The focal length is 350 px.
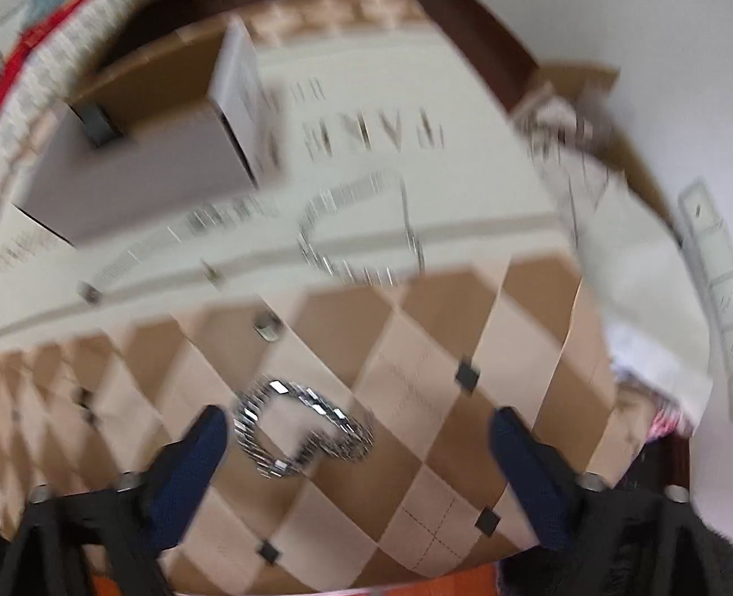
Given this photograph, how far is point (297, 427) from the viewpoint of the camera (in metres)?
0.171

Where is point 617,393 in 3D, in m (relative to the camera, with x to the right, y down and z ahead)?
(0.158, 0.058, 0.169)

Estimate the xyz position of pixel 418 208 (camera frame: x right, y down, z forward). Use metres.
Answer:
(0.032, -0.055, 0.206)

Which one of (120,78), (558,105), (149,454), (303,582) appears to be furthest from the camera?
(558,105)

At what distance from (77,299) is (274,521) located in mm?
215

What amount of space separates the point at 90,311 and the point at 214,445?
18.8cm

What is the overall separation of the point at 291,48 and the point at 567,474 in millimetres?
369

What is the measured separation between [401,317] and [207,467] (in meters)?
0.127

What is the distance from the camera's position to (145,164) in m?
0.165

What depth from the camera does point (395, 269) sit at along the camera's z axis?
0.641ft

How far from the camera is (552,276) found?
0.628ft

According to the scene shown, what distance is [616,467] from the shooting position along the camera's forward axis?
15.5 cm

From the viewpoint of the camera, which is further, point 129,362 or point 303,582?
point 129,362

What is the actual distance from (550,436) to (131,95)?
0.403m

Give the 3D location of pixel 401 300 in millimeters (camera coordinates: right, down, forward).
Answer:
(19, 1, 190)

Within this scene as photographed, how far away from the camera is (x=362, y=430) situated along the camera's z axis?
170 millimetres

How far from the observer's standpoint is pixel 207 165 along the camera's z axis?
0.183 meters

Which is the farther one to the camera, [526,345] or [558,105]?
[558,105]

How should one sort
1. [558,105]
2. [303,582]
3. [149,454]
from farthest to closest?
[558,105], [149,454], [303,582]

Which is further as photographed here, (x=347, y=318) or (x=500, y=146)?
(x=500, y=146)

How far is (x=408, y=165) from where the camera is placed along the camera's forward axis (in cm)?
21.6

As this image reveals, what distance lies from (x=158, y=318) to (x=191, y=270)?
3.8cm

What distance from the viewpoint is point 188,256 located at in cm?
20.2
